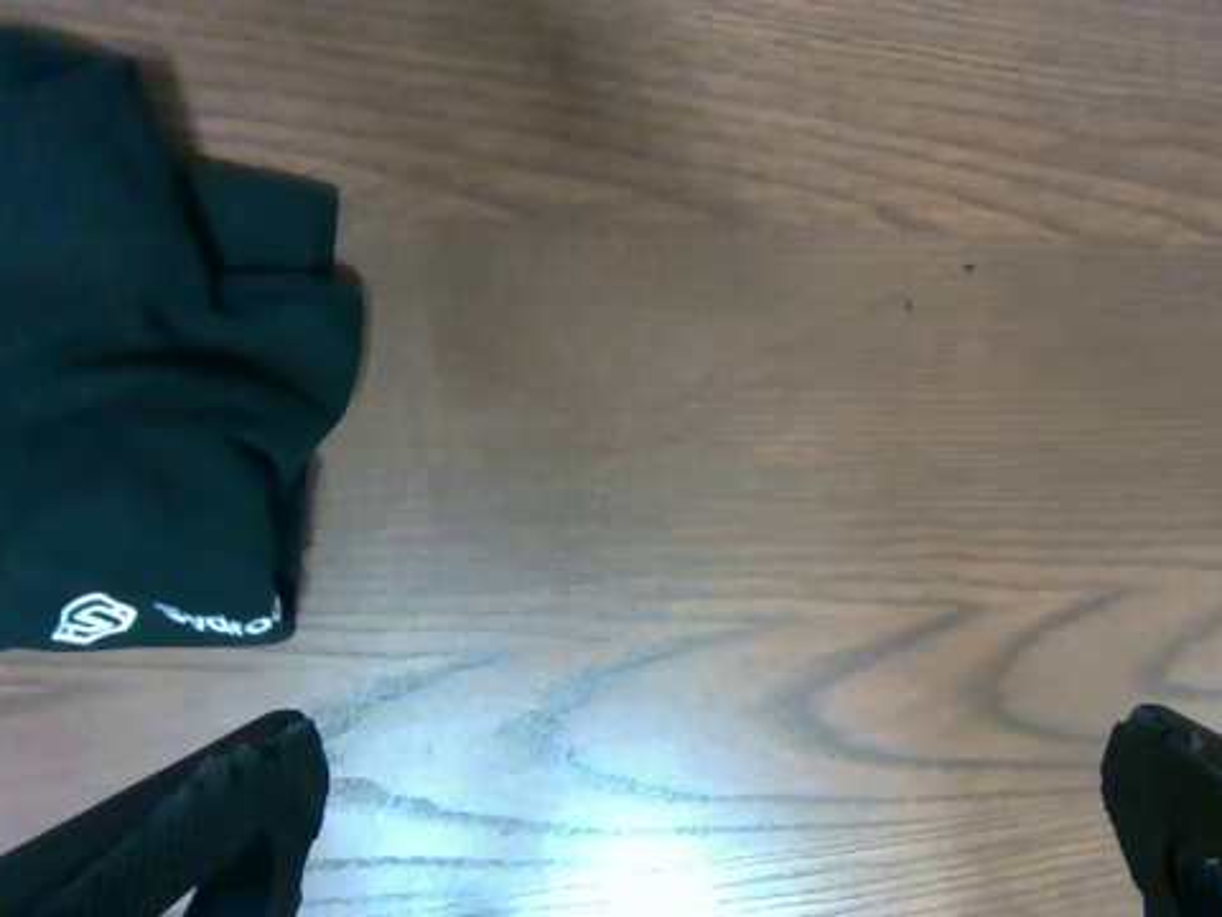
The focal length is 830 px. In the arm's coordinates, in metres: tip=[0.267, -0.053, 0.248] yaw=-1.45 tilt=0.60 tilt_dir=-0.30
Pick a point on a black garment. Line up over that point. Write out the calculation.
Black garment: pixel (133, 317)
Going straight down, the gripper lands at: (548, 587)
Gap right in the image ≈ -0.143 m
Gap up in the image ≈ 0.094 m
Image right, in the arm's axes = (cos(yaw), sin(yaw)) = (cos(-1.45), sin(-1.45)) = (0.121, -0.993)
Image up, in the arm's axes = (-sin(yaw), cos(yaw)) = (0.993, 0.121)
Move = gap right * image right + gap up * image up = -0.143 * (0.121, -0.993) + 0.094 * (0.993, 0.121) = (0.076, 0.153) m
Goal = tip + move = (0.267, -0.053) + (0.076, 0.153) = (0.343, 0.100) m
Length of the move = sqrt(0.076^2 + 0.153^2) = 0.171 m
Already lined up (within 0.02 m)? 0.171 >= 0.02, so no
